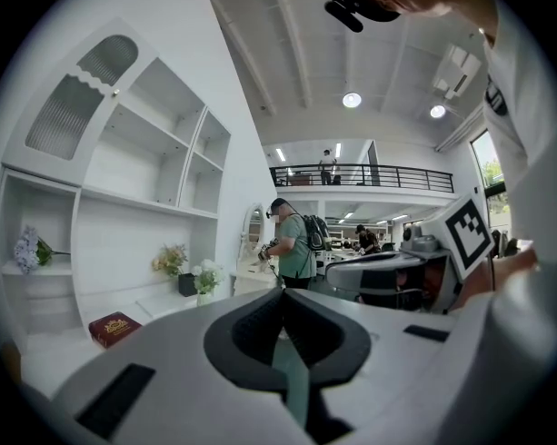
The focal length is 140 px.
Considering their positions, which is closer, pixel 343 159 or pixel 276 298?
pixel 276 298

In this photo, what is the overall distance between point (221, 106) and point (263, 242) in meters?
1.800

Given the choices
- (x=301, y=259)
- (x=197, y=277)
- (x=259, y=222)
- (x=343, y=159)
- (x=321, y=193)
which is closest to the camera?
(x=197, y=277)

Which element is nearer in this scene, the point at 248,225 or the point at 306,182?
the point at 248,225

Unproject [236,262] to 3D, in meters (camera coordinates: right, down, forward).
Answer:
(-0.473, 0.458, 1.492)

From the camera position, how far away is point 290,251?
1.413m

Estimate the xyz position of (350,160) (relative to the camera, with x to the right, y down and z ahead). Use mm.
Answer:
(3137, -2736, 5301)

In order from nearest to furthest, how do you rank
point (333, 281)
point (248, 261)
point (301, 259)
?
point (333, 281) < point (301, 259) < point (248, 261)

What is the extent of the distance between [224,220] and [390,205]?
17.349 feet

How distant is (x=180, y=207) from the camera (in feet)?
1.899

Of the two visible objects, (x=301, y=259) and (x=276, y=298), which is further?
(x=301, y=259)

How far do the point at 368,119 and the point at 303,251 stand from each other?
5895 mm

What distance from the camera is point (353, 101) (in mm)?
2841

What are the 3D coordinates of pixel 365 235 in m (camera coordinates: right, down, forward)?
(2.090, 0.321, 2.961)

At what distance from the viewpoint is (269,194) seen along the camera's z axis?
2.404 metres

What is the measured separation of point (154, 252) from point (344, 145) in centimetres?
638.1

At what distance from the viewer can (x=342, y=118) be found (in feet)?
13.798

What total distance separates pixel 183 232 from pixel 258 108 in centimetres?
570.3

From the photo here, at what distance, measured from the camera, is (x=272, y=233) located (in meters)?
2.478

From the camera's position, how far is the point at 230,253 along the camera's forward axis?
4.531 ft

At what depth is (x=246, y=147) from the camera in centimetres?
157.9

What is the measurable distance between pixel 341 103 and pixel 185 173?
6121 mm

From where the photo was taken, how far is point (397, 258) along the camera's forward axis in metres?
0.122
